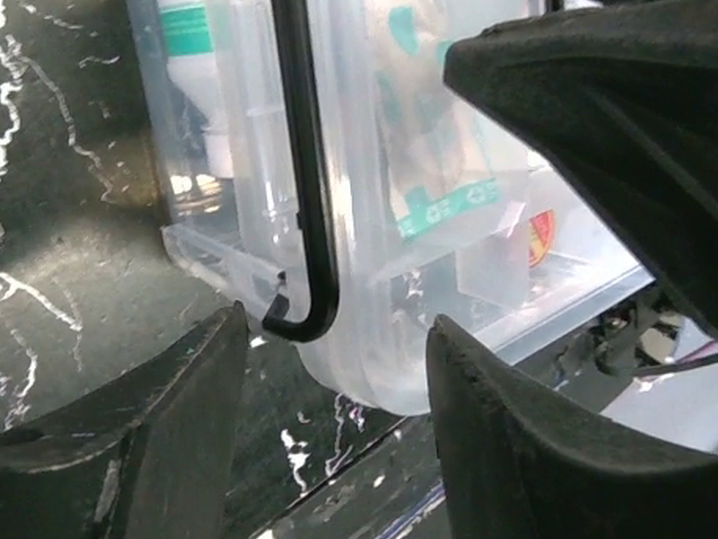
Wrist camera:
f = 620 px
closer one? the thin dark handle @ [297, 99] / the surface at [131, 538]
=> The surface at [131, 538], I think.
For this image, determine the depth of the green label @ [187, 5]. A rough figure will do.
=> Its depth is about 19cm.
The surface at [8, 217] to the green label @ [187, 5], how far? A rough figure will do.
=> I get 9cm.
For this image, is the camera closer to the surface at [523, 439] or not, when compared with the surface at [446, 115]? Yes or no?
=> Yes.
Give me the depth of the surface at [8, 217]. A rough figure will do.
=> I'd say 21cm.
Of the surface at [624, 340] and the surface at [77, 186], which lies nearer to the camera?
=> Should be the surface at [77, 186].
